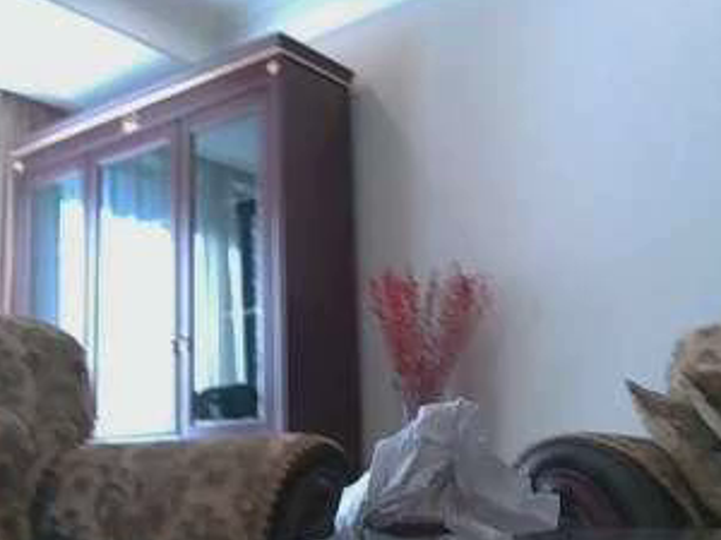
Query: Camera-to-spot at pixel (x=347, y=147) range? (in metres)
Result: 3.4 m
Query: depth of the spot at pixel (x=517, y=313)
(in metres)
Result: 3.0 m
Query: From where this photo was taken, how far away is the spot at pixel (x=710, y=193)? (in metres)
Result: 2.7 m
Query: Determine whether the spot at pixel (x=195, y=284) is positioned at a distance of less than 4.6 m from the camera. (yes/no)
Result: yes
